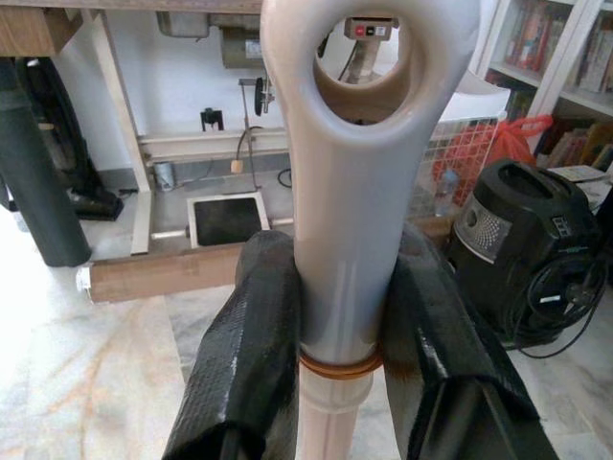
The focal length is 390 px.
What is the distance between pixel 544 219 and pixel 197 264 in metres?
0.873

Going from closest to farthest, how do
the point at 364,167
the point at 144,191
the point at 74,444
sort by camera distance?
the point at 364,167
the point at 74,444
the point at 144,191

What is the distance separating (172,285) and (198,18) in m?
0.684

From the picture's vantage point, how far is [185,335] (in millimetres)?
1004

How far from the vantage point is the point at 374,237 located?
70 mm

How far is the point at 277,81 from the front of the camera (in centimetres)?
5.9

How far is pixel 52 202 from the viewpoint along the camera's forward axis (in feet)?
3.408

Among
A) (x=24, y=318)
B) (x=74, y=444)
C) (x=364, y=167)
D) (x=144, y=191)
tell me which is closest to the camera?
(x=364, y=167)

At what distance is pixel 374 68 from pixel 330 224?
4.320 feet

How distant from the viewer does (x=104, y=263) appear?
41.76 inches

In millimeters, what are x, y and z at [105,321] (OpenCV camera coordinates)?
(-534, 245, 1024)

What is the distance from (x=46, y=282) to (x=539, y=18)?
195.3 centimetres

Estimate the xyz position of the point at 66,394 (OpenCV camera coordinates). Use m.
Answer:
(-0.540, 0.371, 0.869)

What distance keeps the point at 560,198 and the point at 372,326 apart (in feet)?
3.210

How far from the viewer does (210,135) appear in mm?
1332

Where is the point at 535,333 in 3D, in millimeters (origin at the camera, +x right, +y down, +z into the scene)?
(545, 254, 931)

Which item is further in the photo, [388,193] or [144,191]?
[144,191]

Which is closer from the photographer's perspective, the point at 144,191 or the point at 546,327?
the point at 546,327

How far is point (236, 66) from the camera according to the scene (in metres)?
1.206

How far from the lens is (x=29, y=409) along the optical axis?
2.755 feet

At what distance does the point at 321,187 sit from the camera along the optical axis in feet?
0.211

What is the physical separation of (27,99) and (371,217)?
3.786 feet

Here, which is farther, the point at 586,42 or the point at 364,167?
the point at 586,42
